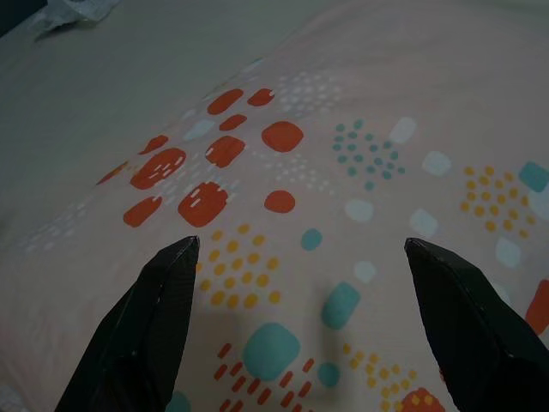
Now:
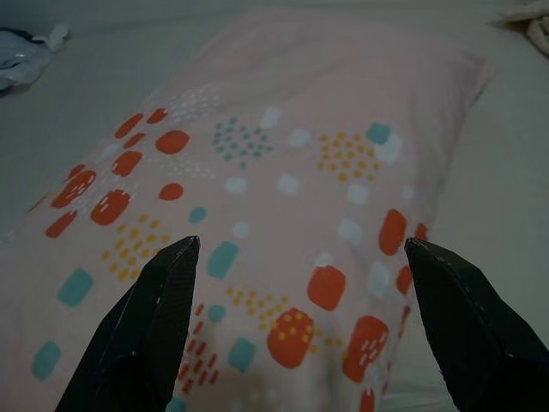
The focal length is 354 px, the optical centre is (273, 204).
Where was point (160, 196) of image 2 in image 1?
[266, 205]
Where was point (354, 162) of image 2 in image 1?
[505, 210]
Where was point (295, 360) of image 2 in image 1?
out of view
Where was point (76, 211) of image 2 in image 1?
[161, 199]
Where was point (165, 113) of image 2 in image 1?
[271, 96]
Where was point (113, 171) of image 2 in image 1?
[207, 157]
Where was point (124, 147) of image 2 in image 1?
[221, 128]
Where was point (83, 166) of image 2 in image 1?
[167, 140]
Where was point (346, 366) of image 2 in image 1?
out of view
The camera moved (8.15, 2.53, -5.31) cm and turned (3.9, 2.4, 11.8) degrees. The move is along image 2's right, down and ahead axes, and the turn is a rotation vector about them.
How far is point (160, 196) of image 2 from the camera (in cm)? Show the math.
Same point in image 1: (266, 205)
Lens distortion: small
With the camera's turn undone = (266, 205) rotated by (-3.9, -2.4, -11.8) degrees = (254, 232)
Shift in x = 254 − 160 = 94 px
Pixels from centre = 254 − 273 = -19 px
Depth = (focal length × move right − pixels from centre × move ahead) ÷ shift = (354 × 8.15 − (-19) × (-5.31)) ÷ 94 = (2885.1 − 100.89) ÷ 94 = 2784.21 ÷ 94 = 29.6 cm
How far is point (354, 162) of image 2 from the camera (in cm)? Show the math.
Same point in image 1: (505, 210)
Lens distortion: small
With the camera's turn undone = (505, 210) rotated by (-3.9, -2.4, -11.8) degrees = (483, 189)
Shift in x = 483 − 354 = 129 px
Pixels from centre = 483 − 273 = 210 px
Depth = (focal length × move right − pixels from centre × move ahead) ÷ shift = (354 × 8.15 − 210 × (-5.31)) ÷ 129 = (2885.1 − (-1115.1)) ÷ 129 = 4000.2 ÷ 129 = 31.0 cm
